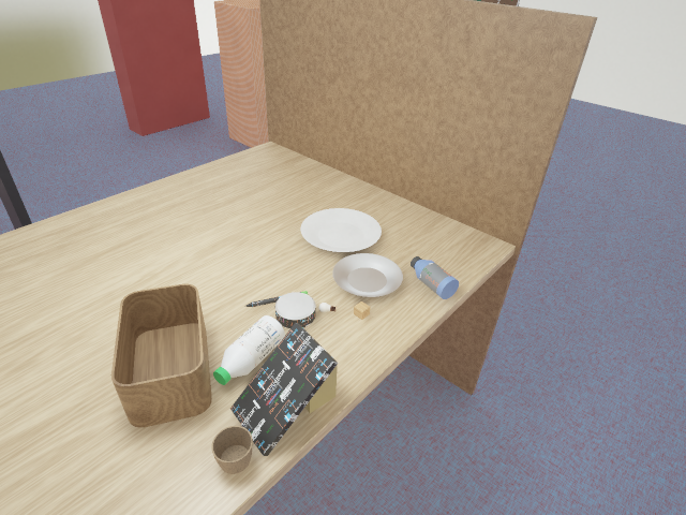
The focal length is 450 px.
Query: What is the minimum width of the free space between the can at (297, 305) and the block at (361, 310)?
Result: 8.2 centimeters
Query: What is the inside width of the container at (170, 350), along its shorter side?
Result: 13.0 centimeters
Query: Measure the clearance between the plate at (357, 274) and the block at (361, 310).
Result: 1.9 centimeters
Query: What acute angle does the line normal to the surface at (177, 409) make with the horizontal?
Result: 0°
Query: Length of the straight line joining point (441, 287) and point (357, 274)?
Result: 20.3 centimeters
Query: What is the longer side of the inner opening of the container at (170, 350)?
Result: 22.1 centimeters
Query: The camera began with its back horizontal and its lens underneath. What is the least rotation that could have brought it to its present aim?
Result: 54°
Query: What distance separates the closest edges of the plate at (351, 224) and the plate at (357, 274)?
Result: 0.9 centimeters
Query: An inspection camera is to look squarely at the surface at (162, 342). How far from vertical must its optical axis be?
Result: 0°
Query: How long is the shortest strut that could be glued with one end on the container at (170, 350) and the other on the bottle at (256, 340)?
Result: 0.8 centimeters
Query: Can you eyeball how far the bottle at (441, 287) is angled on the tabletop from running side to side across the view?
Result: 57°
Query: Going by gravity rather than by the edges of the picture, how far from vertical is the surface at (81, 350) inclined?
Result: 90°
